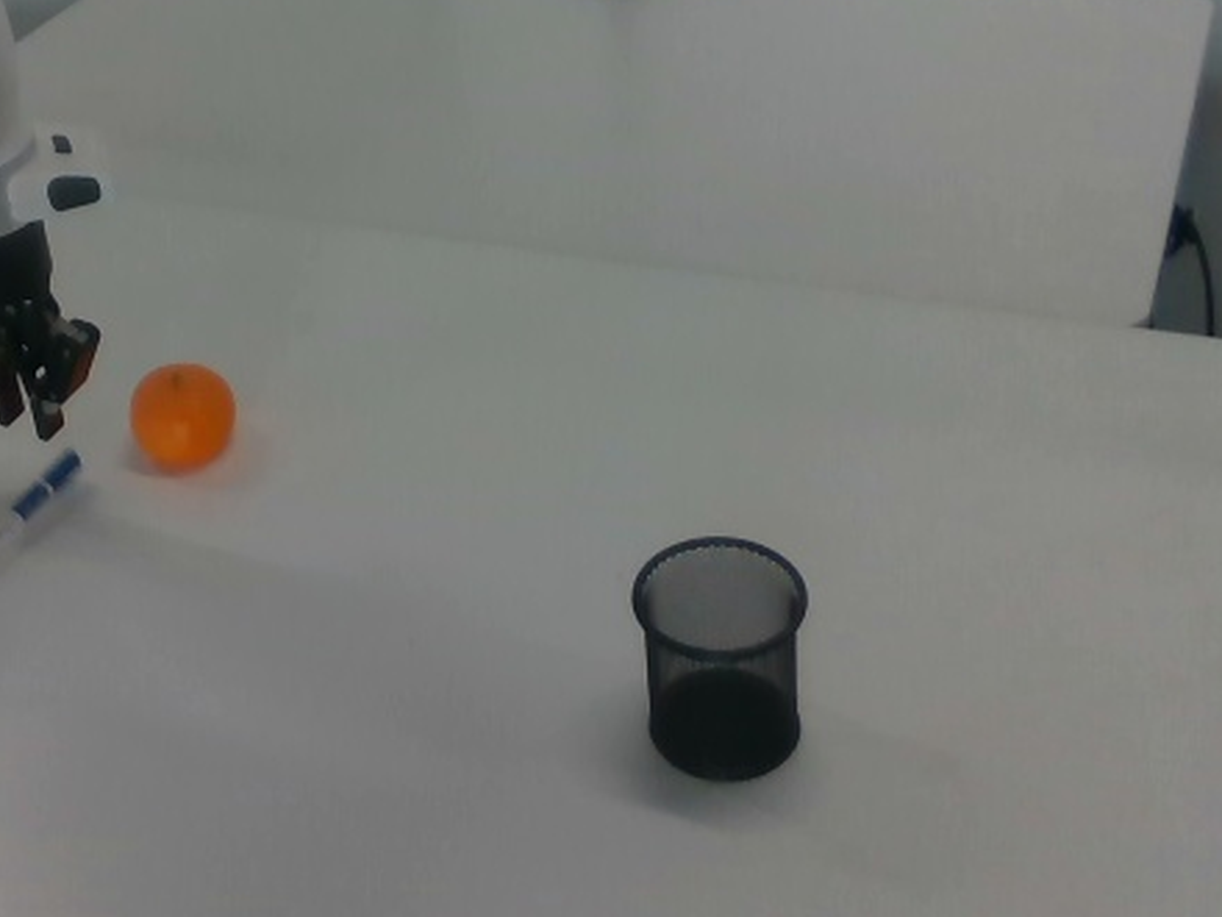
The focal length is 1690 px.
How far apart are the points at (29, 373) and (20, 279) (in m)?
0.079
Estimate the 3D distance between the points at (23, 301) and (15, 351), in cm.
4.1
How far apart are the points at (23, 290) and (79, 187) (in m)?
0.080
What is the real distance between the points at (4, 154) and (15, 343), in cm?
14.5
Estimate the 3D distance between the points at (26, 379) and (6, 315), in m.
0.052
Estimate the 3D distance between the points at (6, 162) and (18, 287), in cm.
9.1
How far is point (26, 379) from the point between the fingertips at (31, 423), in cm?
5.9
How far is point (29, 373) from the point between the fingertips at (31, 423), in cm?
7.0
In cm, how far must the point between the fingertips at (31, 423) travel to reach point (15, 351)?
8.7
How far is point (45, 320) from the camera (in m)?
1.076
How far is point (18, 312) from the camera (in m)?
1.077
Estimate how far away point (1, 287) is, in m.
1.049
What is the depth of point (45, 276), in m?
1.075
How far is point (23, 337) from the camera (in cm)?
108.9
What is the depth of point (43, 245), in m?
1.069
